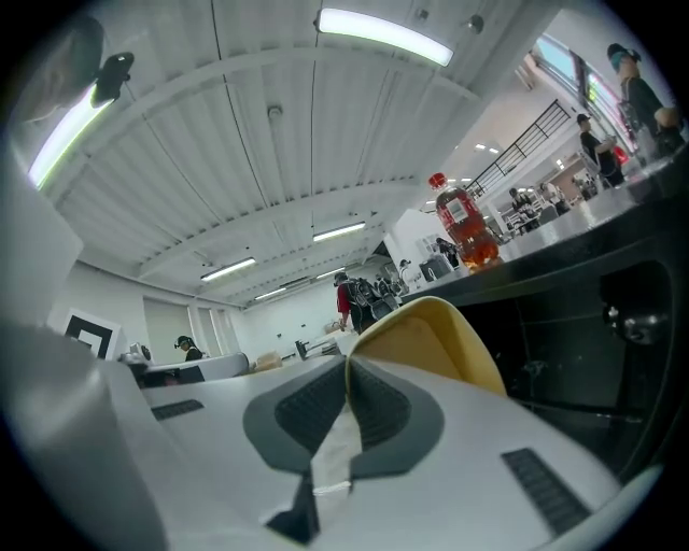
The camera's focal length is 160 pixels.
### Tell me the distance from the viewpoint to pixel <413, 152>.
2.18 meters

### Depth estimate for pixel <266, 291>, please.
4.87 meters

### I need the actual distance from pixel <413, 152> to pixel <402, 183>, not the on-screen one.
0.65 meters

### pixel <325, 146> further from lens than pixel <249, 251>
No

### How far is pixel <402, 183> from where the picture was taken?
2.77 meters

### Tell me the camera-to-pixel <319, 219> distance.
3.07 meters

